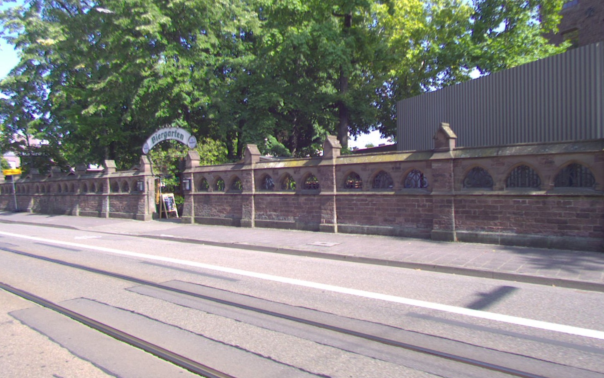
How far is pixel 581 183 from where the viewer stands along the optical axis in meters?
9.72

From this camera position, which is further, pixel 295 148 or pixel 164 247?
pixel 295 148

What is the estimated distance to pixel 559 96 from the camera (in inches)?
398

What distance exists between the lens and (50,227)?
19.0 m

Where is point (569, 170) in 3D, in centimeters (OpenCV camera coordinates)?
(562, -37, 856)

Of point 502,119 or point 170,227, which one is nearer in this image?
point 502,119

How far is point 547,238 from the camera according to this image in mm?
8652

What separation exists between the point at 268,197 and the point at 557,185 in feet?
27.6

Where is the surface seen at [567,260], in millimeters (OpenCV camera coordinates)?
(4880, 1262, 7493)

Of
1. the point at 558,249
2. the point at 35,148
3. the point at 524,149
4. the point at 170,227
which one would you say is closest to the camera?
the point at 558,249

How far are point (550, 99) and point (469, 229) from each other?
13.0 ft

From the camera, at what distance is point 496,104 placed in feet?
38.7

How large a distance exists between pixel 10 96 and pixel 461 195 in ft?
121

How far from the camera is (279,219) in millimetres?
13571

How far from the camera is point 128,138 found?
30.7 metres

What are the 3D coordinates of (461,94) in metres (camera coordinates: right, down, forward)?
(5.02, -2.90, 12.90)

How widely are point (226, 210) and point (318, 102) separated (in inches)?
242

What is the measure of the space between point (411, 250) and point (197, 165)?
406 inches

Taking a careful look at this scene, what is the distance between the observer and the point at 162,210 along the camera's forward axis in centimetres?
1900

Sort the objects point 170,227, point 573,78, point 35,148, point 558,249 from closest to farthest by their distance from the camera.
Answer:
point 558,249
point 573,78
point 170,227
point 35,148

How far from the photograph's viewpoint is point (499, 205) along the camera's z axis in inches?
364

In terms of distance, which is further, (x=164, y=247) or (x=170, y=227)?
(x=170, y=227)

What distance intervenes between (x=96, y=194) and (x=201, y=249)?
1416 centimetres
